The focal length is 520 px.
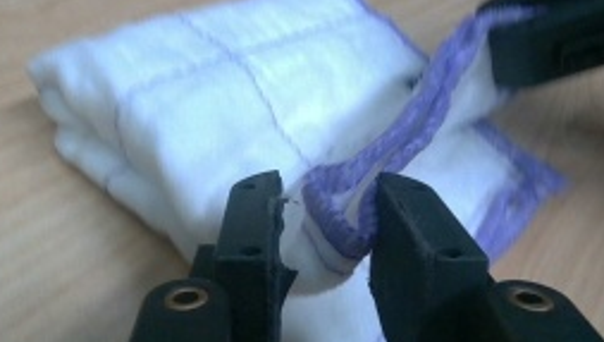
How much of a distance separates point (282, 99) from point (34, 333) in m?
0.095

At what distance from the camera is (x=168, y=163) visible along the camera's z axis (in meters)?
0.133

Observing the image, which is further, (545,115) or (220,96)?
(545,115)

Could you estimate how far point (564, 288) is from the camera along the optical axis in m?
0.183

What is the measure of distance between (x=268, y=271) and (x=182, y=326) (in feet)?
0.052

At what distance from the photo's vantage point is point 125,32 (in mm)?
155

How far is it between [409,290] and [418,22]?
220 mm

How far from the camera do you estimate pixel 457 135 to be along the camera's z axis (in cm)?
19.3

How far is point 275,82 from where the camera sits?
16.6 cm

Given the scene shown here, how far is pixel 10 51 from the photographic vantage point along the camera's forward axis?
0.173 m

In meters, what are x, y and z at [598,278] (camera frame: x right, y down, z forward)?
(0.108, 0.039, 0.191)

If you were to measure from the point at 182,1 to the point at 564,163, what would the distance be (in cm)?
17.9

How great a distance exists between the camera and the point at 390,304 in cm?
8.6

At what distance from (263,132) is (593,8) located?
10.8 centimetres

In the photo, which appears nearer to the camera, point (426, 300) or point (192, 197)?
point (426, 300)

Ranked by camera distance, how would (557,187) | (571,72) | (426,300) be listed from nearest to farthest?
(426,300)
(571,72)
(557,187)

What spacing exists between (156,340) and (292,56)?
0.132 m

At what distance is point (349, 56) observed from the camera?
0.627 feet

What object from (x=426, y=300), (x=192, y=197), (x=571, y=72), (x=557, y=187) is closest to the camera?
(x=426, y=300)

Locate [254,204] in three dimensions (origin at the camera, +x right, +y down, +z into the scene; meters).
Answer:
(-0.008, 0.006, 0.091)

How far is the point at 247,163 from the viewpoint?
0.141 metres

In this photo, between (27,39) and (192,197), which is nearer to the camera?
(192,197)

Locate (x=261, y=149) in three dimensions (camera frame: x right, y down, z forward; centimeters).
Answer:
(-1.2, -0.6, 14.6)
